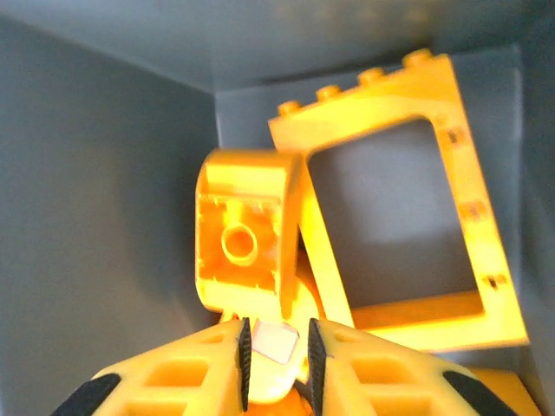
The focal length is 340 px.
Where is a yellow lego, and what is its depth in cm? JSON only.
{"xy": [480, 318], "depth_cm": 11.4}
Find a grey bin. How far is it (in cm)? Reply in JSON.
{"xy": [122, 91], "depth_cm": 10.9}
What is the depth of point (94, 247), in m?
0.10
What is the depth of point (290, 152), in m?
0.12
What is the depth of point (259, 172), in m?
0.11
